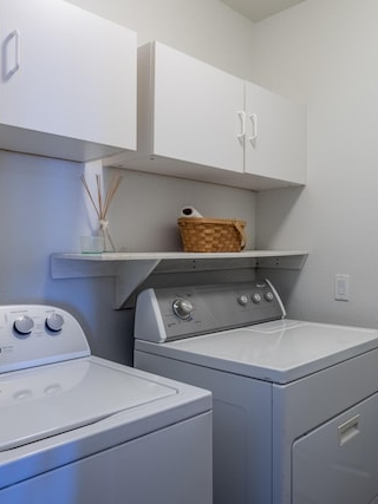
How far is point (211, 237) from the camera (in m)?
1.78
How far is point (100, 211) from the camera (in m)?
1.69
